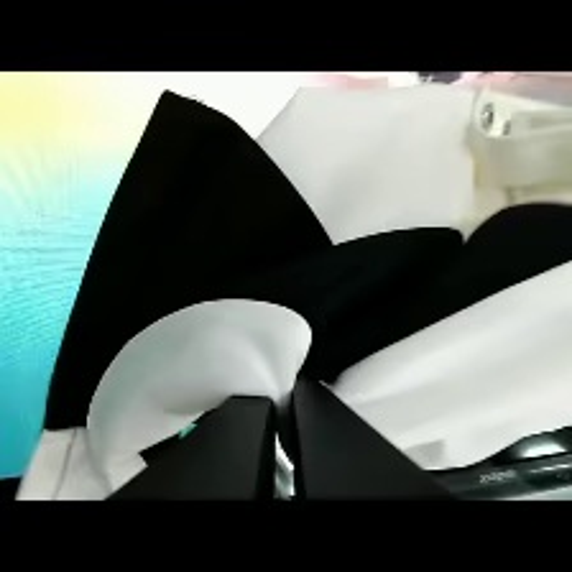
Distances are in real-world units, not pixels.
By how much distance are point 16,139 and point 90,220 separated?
0.132 ft

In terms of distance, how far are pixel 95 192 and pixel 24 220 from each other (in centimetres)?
2.9

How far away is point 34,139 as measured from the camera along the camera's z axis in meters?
0.23

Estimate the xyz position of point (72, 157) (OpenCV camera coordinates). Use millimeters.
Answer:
(-74, -53, 235)

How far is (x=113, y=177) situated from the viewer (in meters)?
0.24

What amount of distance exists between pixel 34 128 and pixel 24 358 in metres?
0.09

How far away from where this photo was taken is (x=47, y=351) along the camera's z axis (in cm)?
25.3

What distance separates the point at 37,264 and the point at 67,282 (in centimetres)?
1.4

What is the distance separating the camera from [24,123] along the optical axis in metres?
0.23

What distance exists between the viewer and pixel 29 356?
0.824ft

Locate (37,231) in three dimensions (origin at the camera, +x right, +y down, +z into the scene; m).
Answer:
(-0.089, -0.025, 0.239)

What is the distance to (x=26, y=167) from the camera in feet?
0.76

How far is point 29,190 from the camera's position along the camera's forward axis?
23.4 centimetres

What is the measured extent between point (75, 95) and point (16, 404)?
5.00 inches

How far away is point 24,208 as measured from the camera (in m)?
0.23

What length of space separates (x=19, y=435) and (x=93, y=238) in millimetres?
89

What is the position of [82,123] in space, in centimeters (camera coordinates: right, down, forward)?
(-6.9, -6.5, 23.2)

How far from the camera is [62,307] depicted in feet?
0.82
